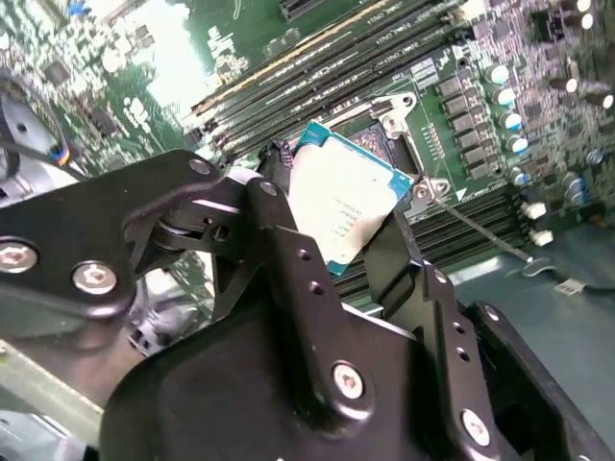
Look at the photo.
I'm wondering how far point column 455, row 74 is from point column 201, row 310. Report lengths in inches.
9.0 inches
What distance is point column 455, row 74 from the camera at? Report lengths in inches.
7.7 inches
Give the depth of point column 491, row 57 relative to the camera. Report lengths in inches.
7.6 inches
